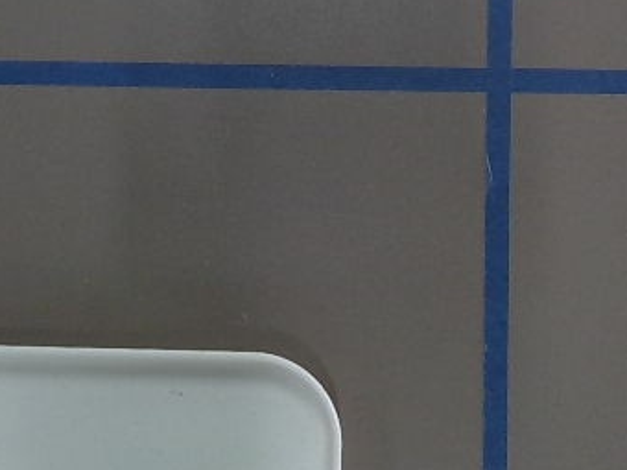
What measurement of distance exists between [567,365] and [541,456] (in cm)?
3.8

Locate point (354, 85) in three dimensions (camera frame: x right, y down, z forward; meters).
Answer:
(0.017, -0.061, 0.349)

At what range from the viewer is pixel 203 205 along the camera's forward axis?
0.346 meters

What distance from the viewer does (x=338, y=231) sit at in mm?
345

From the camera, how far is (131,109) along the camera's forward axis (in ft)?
1.145

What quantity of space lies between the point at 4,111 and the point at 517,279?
0.219 m

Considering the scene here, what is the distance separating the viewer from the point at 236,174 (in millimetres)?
347

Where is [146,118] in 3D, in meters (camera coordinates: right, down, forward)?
(-0.068, -0.047, 0.349)

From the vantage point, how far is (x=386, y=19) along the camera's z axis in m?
0.351

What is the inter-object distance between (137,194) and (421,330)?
12.7 centimetres

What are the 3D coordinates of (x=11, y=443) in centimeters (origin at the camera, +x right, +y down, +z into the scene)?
(-12.0, 8.3, 33.6)

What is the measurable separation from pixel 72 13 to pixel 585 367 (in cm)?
25.3

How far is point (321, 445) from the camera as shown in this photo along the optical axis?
13.15 inches

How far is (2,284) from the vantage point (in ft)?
1.128

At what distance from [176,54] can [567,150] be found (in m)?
0.164

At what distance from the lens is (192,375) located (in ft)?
1.106

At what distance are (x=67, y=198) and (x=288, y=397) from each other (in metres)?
0.120

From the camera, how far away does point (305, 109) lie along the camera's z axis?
0.349 metres
